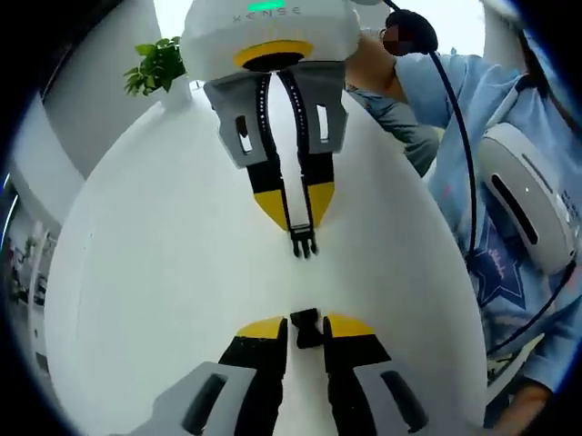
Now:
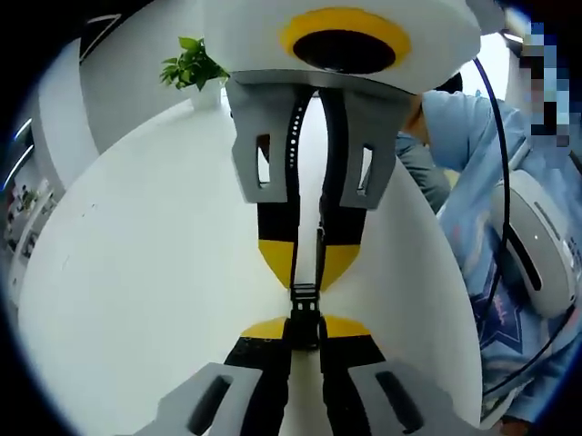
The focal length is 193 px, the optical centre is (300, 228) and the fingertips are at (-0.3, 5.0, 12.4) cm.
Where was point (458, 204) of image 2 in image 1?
[444, 163]
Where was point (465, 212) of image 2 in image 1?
[452, 170]
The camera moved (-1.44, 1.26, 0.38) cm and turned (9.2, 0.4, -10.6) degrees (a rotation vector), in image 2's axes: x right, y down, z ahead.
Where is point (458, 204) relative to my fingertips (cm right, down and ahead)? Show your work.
Same point in image 1: (444, 163)
Lens distortion: too large to triangulate
Depth by eye ≈ 19.9 cm
Right of the camera ≈ 22.0 cm
Down from the camera ≈ -3.3 cm
Offset = (right, down, depth) - fingertips = (22.0, -3.3, 19.9) - (-0.3, 5.0, 12.4) = (22.3, -8.3, 7.5) cm
Between the fingers? no
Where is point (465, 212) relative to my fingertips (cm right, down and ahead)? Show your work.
Same point in image 1: (452, 170)
Lens distortion: too large to triangulate
Depth by eye ≈ 18.2 cm
Right of the camera ≈ 21.5 cm
Down from the camera ≈ -2.1 cm
Offset = (right, down, depth) - fingertips = (21.5, -2.1, 18.2) - (-0.3, 5.0, 12.4) = (21.8, -7.1, 5.8) cm
Between the fingers? no
